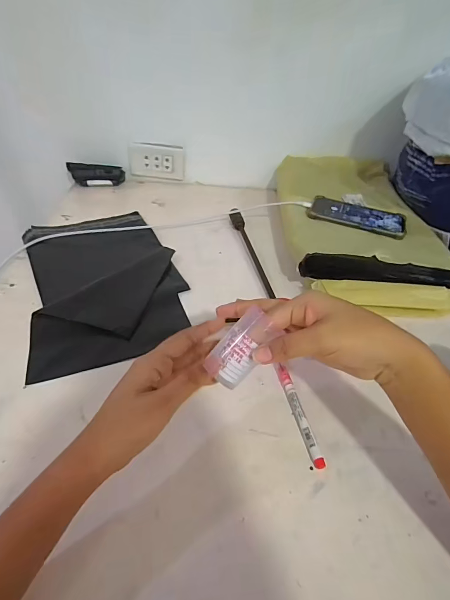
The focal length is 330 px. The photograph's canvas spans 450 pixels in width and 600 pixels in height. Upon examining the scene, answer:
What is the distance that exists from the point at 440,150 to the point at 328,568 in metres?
0.591

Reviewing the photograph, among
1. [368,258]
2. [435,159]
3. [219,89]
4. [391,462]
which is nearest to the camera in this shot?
[391,462]

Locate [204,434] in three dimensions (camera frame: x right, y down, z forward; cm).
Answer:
(-2.1, 13.8, 33.6)

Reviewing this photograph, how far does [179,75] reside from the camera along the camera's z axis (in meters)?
0.686

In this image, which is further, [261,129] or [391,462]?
[261,129]

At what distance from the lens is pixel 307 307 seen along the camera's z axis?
255 mm

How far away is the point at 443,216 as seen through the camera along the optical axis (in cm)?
56.2

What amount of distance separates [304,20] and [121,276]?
56.1 cm

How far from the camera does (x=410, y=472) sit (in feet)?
1.055

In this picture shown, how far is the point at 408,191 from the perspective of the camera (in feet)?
1.933

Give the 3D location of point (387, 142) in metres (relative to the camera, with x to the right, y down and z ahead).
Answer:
(0.371, -0.358, 0.742)

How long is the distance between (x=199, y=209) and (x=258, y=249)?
18.8 cm

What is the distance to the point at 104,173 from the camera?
2.399 feet

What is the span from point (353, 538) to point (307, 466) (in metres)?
0.067

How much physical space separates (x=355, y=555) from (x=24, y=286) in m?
0.516

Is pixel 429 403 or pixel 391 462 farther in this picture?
pixel 391 462

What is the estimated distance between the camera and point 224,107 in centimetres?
70.7

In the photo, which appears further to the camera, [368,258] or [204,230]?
[204,230]

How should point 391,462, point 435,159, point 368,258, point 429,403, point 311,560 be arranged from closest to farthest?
1. point 429,403
2. point 311,560
3. point 391,462
4. point 368,258
5. point 435,159

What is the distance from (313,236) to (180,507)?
0.412 meters

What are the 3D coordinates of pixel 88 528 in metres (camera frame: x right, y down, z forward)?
(-0.112, 0.188, 0.272)

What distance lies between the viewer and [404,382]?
0.238 meters

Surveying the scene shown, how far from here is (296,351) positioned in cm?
24.2
